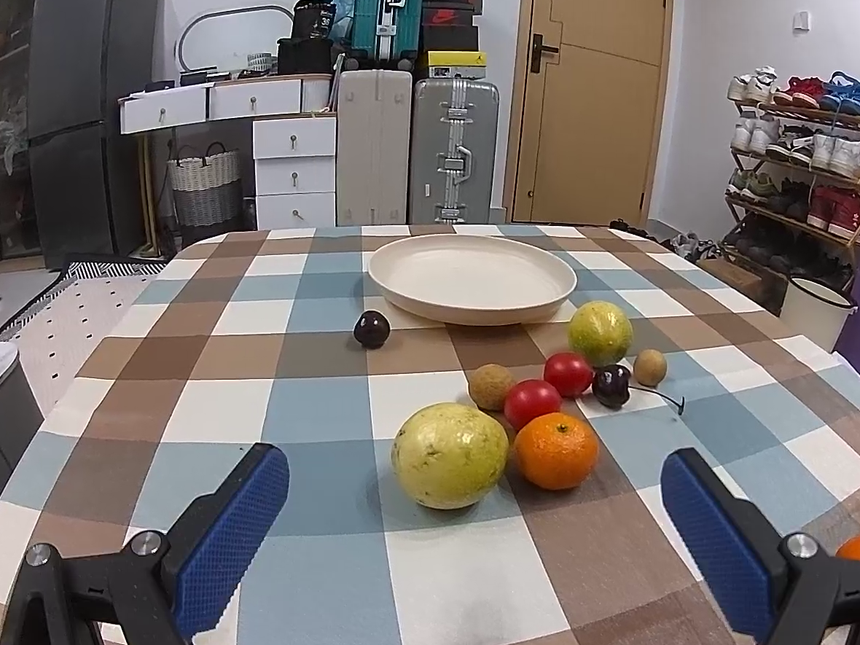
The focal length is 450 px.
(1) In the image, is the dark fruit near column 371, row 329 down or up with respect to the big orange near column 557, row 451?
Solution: up
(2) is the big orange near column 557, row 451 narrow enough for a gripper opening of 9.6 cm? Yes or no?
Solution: yes
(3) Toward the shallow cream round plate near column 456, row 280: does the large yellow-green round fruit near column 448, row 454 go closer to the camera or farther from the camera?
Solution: farther
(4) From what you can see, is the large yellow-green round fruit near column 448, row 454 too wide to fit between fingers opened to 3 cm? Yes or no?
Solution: yes
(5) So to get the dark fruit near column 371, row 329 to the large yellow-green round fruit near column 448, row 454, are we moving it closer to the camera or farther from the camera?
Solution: closer
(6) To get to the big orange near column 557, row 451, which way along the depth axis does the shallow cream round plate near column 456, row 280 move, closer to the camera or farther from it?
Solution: closer
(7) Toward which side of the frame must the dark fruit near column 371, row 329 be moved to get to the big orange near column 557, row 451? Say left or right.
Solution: right
